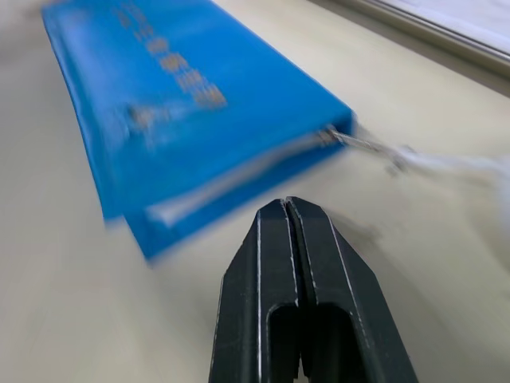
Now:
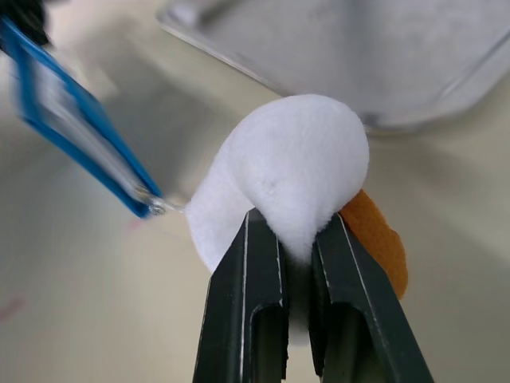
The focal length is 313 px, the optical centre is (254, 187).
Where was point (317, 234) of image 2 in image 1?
on the gripper
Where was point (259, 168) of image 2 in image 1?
out of view
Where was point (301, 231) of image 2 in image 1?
moved
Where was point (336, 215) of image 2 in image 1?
on the gripper
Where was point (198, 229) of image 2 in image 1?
out of view
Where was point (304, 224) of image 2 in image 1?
moved
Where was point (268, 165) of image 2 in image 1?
out of view
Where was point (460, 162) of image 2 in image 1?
out of view
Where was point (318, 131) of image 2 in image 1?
out of view
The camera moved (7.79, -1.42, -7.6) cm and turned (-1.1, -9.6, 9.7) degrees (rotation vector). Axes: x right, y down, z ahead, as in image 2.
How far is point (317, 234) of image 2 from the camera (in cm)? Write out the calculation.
Same point in image 1: it moves with the camera, so can't triangulate
Depth by eye ≈ 6.9 cm
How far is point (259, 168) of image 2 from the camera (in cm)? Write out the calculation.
Same point in image 1: out of view, so can't triangulate
Depth by eye ≈ 7.8 cm
